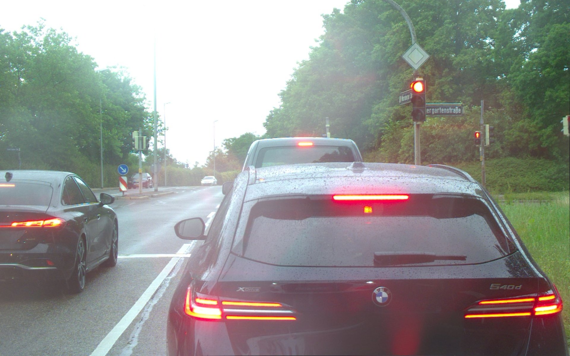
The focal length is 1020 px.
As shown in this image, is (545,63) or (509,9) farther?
(509,9)

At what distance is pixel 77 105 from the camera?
79.6 m

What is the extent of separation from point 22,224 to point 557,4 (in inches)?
1727

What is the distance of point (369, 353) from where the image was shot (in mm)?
4135

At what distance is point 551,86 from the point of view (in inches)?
1948

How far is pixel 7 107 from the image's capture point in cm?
7300

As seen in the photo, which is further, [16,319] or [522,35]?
[522,35]

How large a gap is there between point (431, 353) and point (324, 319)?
46 centimetres

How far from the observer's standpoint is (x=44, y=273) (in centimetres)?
1113

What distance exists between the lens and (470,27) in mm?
59182

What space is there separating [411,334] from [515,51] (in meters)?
50.3

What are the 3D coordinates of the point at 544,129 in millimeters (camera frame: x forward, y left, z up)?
(48807, -12566, 2151)

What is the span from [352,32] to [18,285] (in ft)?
185

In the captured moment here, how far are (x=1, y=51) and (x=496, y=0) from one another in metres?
36.5

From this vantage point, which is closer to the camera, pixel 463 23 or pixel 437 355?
pixel 437 355

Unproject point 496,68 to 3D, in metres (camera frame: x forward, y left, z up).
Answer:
(58.60, -12.27, 6.07)

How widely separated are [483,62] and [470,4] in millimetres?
4538

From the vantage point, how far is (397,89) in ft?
217

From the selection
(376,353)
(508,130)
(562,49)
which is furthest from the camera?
(508,130)

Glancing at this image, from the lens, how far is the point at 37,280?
36.4 feet

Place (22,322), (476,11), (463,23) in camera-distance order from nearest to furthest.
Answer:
(22,322)
(463,23)
(476,11)

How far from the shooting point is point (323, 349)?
13.5 feet

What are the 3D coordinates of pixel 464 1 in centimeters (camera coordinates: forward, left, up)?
(6096, -1084, 1029)
